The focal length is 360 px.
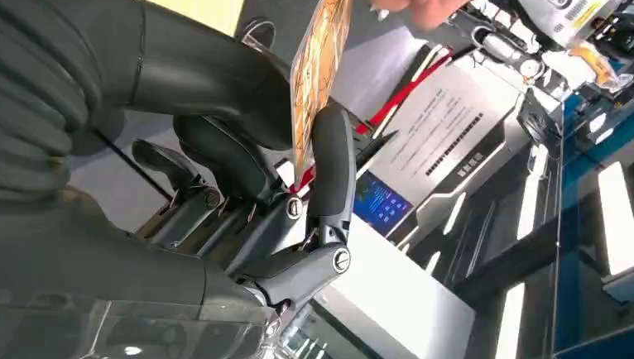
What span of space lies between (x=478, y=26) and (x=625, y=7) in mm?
648

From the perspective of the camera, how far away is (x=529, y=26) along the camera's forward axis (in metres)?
1.757

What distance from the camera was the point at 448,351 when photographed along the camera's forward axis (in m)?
3.506

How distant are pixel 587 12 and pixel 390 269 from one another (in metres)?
2.830

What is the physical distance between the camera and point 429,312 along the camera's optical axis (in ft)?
12.144

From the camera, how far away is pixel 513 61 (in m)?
1.933

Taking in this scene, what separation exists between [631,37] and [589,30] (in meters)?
0.231

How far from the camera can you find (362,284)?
3595 mm

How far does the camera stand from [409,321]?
11.632 ft

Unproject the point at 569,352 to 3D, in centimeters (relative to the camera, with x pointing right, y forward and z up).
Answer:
(149.4, 208.8, -102.9)

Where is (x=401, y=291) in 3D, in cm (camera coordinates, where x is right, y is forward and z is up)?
(87.7, 372.0, -117.4)

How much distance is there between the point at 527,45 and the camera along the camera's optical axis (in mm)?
1879

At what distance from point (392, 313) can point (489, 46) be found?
2603 mm

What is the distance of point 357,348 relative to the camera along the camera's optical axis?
12.581 feet
